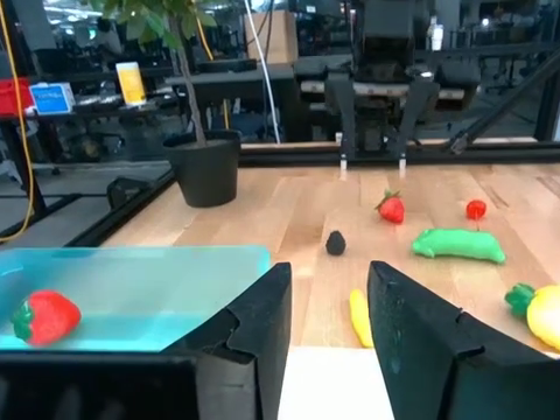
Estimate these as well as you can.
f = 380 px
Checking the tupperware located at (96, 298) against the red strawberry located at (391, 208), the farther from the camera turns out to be the red strawberry.
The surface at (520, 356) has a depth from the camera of 2 inches.
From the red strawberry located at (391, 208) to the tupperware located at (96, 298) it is 14 inches.
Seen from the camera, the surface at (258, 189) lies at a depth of 26 inches.
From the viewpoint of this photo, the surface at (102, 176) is 143 inches away.
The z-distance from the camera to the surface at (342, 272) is 16 inches.
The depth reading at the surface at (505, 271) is 15 inches.
